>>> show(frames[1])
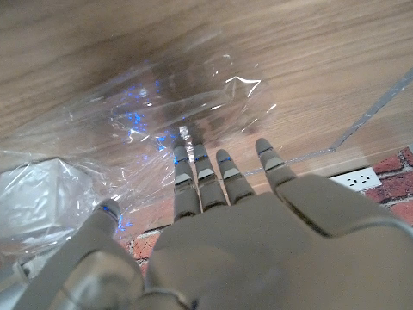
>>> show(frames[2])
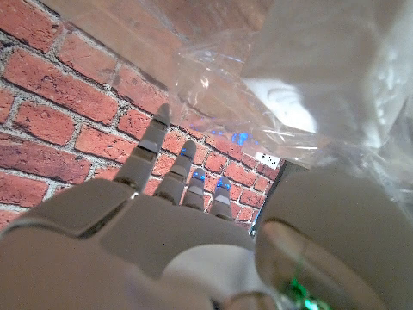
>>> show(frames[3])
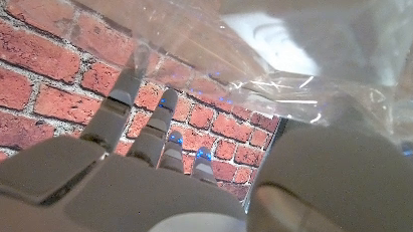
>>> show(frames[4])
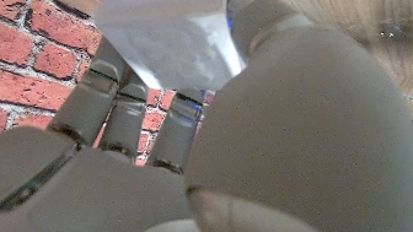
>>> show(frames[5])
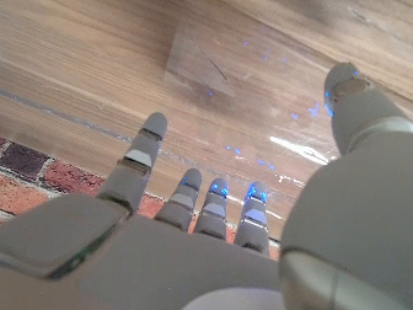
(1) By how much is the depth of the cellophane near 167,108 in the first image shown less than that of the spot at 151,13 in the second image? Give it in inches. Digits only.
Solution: 2.4
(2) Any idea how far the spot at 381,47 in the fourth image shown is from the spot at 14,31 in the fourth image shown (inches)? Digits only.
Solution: 22.8
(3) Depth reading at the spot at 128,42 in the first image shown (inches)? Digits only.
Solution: 3.7
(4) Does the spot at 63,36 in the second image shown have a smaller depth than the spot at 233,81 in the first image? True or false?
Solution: False
